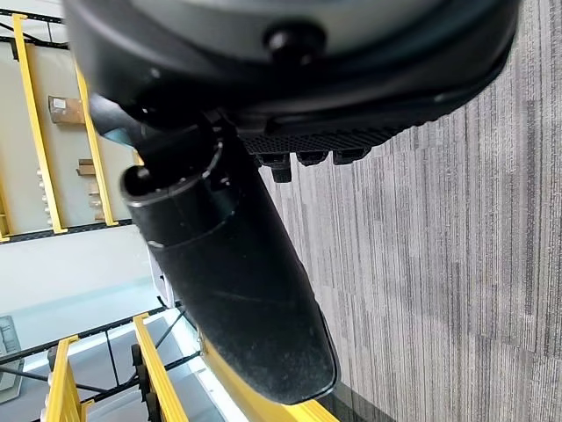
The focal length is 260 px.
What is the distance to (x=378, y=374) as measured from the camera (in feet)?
2.976

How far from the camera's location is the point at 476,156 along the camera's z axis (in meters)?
0.563

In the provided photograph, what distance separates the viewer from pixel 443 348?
69.9 cm

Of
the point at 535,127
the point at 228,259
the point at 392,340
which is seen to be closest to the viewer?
the point at 228,259

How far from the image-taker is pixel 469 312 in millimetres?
631

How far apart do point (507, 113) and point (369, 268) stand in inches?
20.90

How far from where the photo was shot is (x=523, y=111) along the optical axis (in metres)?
0.484

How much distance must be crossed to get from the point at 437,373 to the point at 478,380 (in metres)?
0.105

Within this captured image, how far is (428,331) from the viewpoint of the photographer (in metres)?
0.725

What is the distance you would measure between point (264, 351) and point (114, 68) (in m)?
0.079

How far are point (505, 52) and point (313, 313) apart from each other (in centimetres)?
8.2

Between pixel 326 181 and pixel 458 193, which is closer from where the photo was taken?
pixel 458 193

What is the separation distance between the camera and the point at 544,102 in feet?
1.498

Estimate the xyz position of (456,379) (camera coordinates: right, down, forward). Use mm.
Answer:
(455, 416, 683)

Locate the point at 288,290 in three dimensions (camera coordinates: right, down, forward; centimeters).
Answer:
(0.2, 2.1, 7.7)

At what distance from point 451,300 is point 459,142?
1.242 feet

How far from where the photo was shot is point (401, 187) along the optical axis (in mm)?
723

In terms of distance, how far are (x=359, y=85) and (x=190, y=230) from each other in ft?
0.160

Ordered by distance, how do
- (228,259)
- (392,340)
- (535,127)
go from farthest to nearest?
(392,340) → (535,127) → (228,259)

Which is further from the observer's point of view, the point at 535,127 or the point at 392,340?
the point at 392,340

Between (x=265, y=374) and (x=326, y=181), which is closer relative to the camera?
(x=265, y=374)

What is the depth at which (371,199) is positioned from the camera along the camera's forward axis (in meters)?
0.813

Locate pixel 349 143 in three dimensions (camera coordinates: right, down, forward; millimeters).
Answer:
(21, -22, 79)
